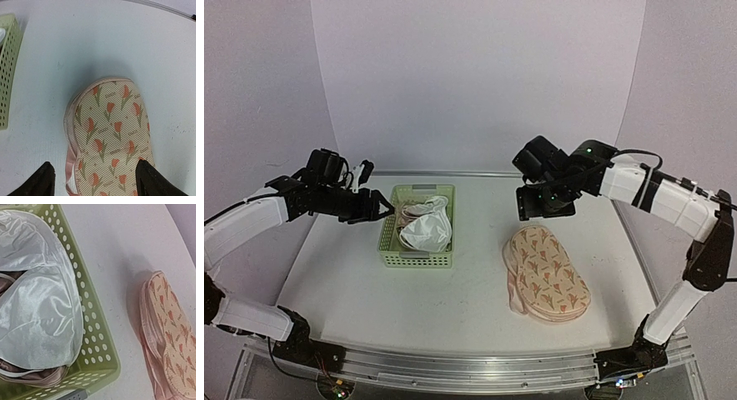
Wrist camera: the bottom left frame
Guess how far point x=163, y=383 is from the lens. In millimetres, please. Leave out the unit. 429
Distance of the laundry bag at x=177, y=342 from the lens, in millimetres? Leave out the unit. 485
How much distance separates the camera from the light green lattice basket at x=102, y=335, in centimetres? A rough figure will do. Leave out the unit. 29
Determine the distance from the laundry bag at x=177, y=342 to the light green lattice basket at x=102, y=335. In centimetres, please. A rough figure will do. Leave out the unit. 27
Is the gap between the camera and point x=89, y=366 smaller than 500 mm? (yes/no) yes
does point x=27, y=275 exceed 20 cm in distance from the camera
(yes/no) yes
